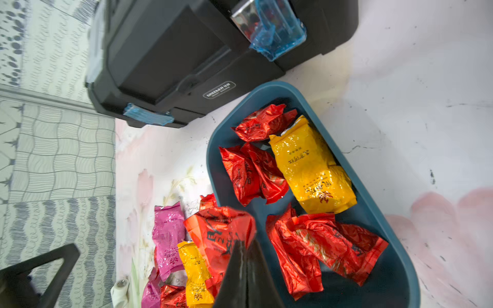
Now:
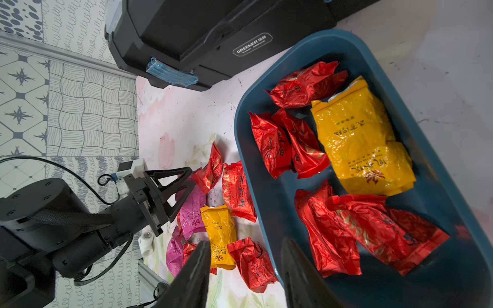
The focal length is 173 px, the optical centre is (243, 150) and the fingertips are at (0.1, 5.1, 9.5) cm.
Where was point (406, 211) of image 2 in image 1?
[354, 225]
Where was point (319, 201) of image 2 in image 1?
[284, 224]
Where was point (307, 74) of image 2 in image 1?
[263, 114]
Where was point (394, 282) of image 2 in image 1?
[354, 295]
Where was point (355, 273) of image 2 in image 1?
[319, 289]
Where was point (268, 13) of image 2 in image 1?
[227, 69]
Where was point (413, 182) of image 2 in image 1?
[354, 198]
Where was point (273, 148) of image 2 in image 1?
[241, 178]
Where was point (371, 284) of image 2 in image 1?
[336, 299]
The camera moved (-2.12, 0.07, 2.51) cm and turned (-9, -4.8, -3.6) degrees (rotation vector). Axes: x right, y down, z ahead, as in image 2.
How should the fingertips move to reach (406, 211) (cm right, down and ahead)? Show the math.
Match in image 1: (354, 225)
Lens distortion: small
Without the rotation = (354, 225) rotated by (9, 4.8, 3.6) degrees = (364, 205)
Disparity in x = 364 - 406 = -42 px
Pixels from centre = 364 - 243 = 121 px
Depth = (focal length * move right - pixels from centre * move ahead) / disparity = (173 * (-2.12) - 121 * 2.51) / (-42) = (-366.76 - 303.71) / (-42) = -670.47 / (-42) = 16.0 cm
Right of the camera ≈ 15.1 cm
Down from the camera ≈ 5.3 cm
Offset = (right, down, depth) - fingertips = (15.1, 5.3, 16.0) - (0.1, 5.1, 9.5) = (15.0, 0.2, 6.5) cm
Is that point where the fingertips would close? no
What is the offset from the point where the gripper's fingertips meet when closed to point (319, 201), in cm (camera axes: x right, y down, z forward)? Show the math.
Match in image 1: (284, 224)
Lens distortion: small
Without the rotation = (284, 224) rotated by (9, 4.8, 3.6) degrees = (293, 198)
Disparity in x = 293 - 319 = -26 px
Pixels from centre = 293 - 243 = 50 px
Depth = (focal length * move right - pixels from centre * move ahead) / disparity = (173 * (-2.12) - 50 * 2.51) / (-26) = (-366.76 - 125.5) / (-26) = -492.26 / (-26) = 18.9 cm
Right of the camera ≈ 8.2 cm
Down from the camera ≈ 5.2 cm
Offset = (right, down, depth) - fingertips = (8.2, 5.2, 18.9) - (0.1, 5.1, 9.5) = (8.1, 0.1, 9.4) cm
Is that point where the fingertips would close? no
